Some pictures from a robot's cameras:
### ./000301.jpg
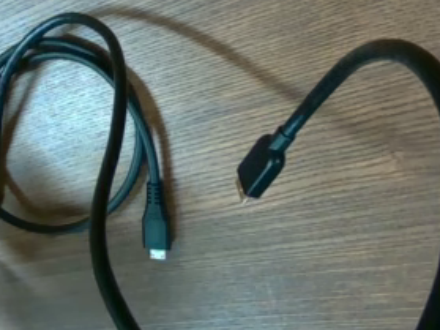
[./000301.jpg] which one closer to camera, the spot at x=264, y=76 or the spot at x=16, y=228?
the spot at x=264, y=76
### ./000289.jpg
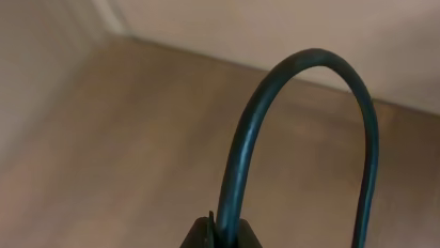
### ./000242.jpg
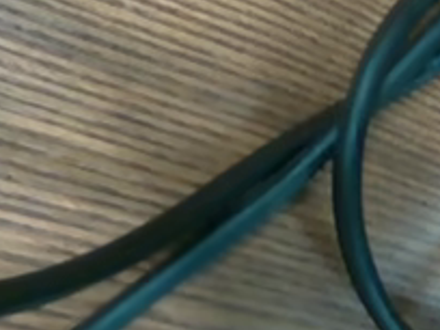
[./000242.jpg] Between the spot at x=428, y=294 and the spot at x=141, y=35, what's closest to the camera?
the spot at x=141, y=35
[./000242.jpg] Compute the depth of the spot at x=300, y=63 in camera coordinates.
approximately 14.1 cm
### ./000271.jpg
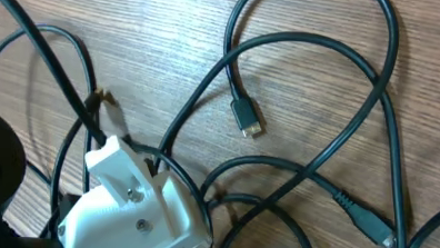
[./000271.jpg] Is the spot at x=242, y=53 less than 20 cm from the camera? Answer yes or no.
no
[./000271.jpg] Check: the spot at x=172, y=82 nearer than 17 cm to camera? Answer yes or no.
no
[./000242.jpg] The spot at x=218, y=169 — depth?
approximately 13.8 cm
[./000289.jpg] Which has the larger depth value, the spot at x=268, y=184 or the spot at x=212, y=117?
the spot at x=212, y=117
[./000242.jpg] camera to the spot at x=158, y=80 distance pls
approximately 13.2 cm
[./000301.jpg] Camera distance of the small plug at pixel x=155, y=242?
approximately 28.5 cm
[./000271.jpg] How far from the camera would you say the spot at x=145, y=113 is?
approximately 29.5 cm
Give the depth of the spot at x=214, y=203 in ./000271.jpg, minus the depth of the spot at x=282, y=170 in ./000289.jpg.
-8.0 cm
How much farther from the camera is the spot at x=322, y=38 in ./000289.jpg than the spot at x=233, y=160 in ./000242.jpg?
18.0 cm
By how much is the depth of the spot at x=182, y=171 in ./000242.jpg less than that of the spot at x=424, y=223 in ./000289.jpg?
15.3 cm
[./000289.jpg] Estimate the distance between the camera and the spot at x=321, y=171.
approximately 33.4 cm
